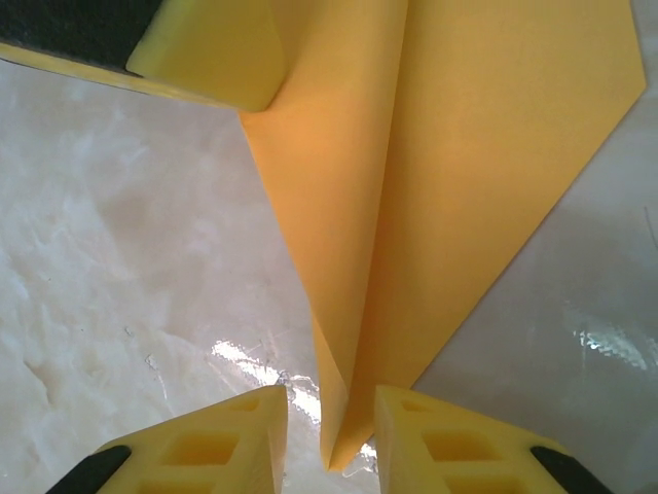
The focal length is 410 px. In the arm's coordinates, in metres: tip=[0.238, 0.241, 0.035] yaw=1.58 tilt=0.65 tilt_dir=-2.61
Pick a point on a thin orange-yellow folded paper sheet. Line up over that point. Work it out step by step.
Thin orange-yellow folded paper sheet: at (452, 154)
Spot straight below the gripper: (357, 385)
Error right in the picture ≈ 0.028 m
Error up in the picture ≈ 0.064 m
Picture right, in the arm's axes = (cos(yaw), sin(yaw)) = (cos(1.58), sin(1.58)) = (-0.009, 1.000)
Picture up, in the arm's axes = (-sin(yaw), cos(yaw)) = (-1.000, -0.009)
Move = error right × picture right + error up × picture up = 0.028 × (-0.009, 1.000) + 0.064 × (-1.000, -0.009) = (-0.064, 0.027) m
Target = tip + move = (0.238, 0.241) + (-0.064, 0.027) = (0.174, 0.268) m
Length of the move = √((-0.064)² + 0.027²) = 0.069 m
Lined up already (within 0.02 m)? 0.069 ≥ 0.02, so no
